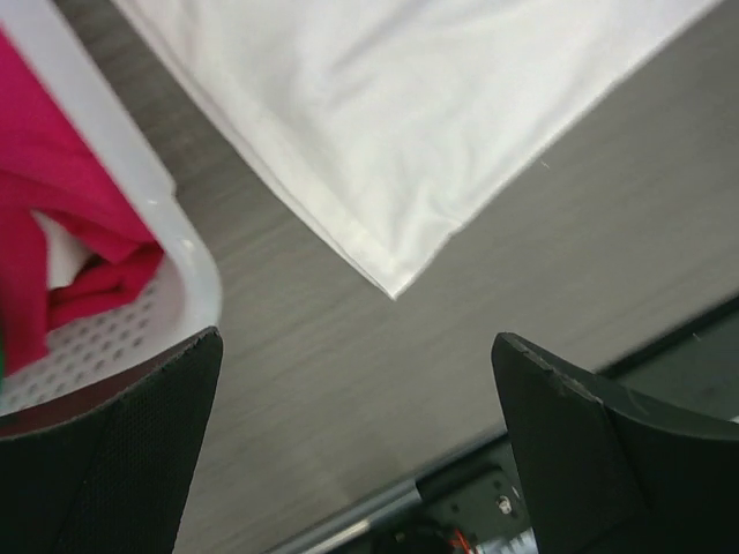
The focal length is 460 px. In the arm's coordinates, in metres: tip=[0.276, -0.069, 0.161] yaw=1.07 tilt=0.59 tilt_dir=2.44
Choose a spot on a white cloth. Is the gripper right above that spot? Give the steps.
White cloth: at (386, 115)
Spot straight below the gripper: (331, 240)
Offset right in the image ≈ 0.034 m
Offset up in the image ≈ 0.076 m
Image right, in the arm's axes = (cos(yaw), sin(yaw)) = (cos(1.07), sin(1.07)) = (0.480, 0.877)
Image up, in the arm's axes = (-sin(yaw), cos(yaw)) = (-0.877, 0.480)
Move = offset right × image right + offset up × image up = 0.034 × (0.480, 0.877) + 0.076 × (-0.877, 0.480) = (-0.050, 0.066) m
Goal = tip + move = (0.276, -0.069) + (-0.050, 0.066) = (0.226, -0.003) m
Length of the move = √((-0.050)² + 0.066²) = 0.083 m
Lined up (within 0.02 m)? 0.083 ≥ 0.02, so no
